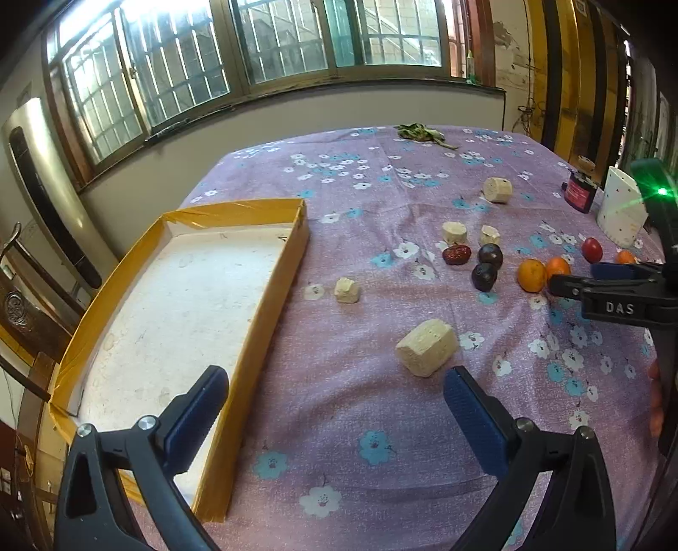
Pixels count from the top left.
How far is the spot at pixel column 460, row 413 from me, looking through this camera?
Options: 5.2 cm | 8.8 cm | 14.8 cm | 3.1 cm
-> 8.8 cm
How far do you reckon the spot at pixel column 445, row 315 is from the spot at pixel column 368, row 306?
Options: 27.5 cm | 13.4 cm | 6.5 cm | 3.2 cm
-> 6.5 cm
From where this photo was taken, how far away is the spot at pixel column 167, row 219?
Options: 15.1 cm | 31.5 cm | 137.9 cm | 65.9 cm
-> 31.5 cm
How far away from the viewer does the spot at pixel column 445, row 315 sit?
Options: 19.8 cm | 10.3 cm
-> 19.8 cm
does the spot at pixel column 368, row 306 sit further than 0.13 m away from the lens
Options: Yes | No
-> Yes
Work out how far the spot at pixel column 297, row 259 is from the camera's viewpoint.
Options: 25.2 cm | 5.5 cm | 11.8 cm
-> 25.2 cm
